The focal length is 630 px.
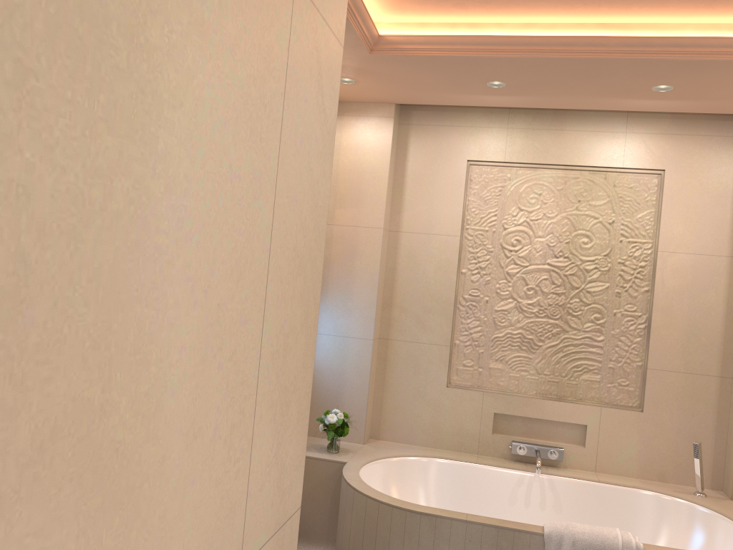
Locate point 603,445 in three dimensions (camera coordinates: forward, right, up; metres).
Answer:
(3.49, 1.30, -0.94)

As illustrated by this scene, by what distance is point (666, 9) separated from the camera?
8.20 feet

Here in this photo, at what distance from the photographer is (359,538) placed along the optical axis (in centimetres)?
281

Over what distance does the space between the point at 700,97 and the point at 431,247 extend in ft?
5.10

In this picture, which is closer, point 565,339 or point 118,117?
point 118,117

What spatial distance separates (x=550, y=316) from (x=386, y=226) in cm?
106

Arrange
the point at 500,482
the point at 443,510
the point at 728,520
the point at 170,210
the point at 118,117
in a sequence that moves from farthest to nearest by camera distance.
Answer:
1. the point at 500,482
2. the point at 728,520
3. the point at 443,510
4. the point at 170,210
5. the point at 118,117

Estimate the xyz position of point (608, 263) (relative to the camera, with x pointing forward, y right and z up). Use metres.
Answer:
(3.53, 1.34, 0.07)

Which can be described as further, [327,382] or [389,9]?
[327,382]

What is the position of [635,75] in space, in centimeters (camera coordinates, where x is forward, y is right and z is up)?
(284, 120, 89)

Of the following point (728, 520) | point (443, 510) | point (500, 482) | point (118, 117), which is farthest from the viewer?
point (500, 482)

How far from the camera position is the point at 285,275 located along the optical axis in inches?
28.8

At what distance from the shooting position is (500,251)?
366cm

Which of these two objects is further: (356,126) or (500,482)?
(356,126)

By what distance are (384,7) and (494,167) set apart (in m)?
1.28

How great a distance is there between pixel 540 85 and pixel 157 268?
9.71 ft

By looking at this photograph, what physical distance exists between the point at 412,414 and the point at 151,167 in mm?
3421

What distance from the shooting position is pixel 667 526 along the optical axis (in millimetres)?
3176

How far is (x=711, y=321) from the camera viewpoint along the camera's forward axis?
3384 millimetres

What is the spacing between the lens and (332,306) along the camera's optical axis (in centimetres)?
369

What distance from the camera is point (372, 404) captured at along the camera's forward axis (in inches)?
148

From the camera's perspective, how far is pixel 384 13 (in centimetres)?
278

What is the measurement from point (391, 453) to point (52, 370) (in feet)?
10.8
